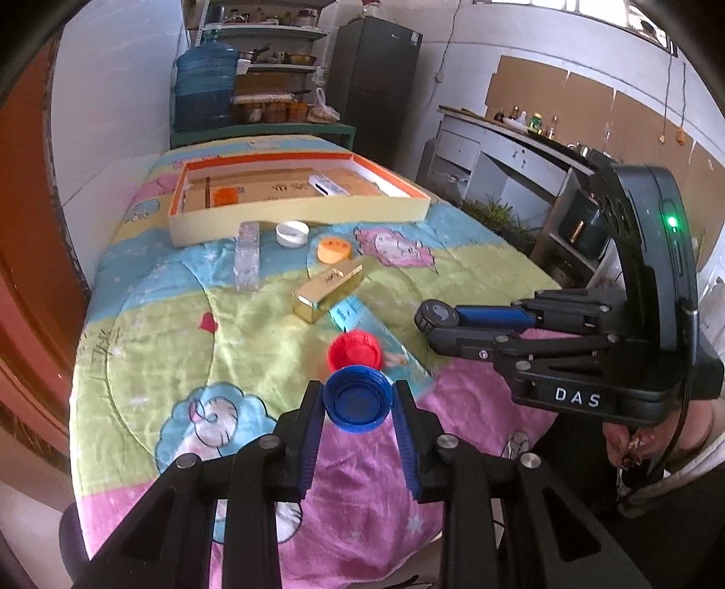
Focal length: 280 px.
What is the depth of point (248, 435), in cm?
11.8
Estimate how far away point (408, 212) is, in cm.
32.1
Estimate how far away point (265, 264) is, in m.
0.219
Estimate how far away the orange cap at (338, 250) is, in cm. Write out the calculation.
Physical span ≈ 2.9 cm
Edge pixels: (317, 250), (351, 250)
Span in pixels = 351 − 317 = 34 px
Distance = focal length × physical span / span in pixels = 280 × 2.9 / 34 = 23.9 cm
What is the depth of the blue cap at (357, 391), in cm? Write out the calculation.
Physical span ≈ 3.1 cm
Edge pixels: (357, 365), (357, 433)
Span in pixels = 433 − 365 = 68 px
Distance = focal length × physical span / span in pixels = 280 × 3.1 / 68 = 12.8 cm
